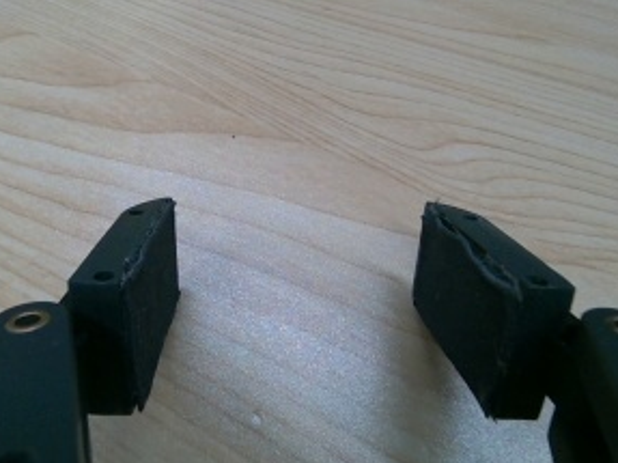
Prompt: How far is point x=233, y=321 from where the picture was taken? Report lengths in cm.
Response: 10.3 centimeters

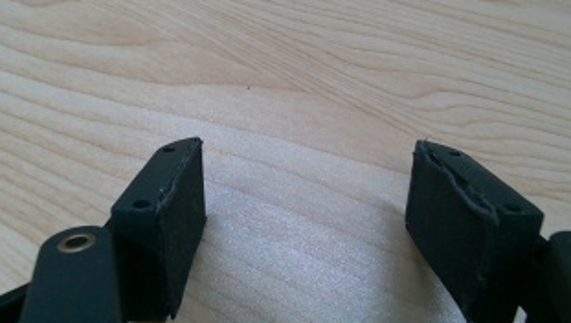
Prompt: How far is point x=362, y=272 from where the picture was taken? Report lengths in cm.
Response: 10.1 centimeters

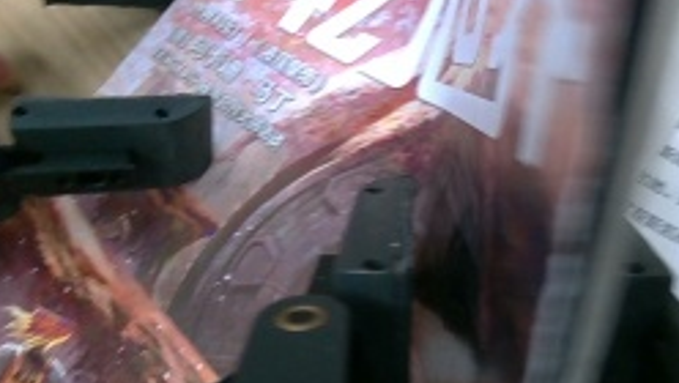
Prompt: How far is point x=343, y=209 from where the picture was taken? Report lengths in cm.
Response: 14.6 centimeters

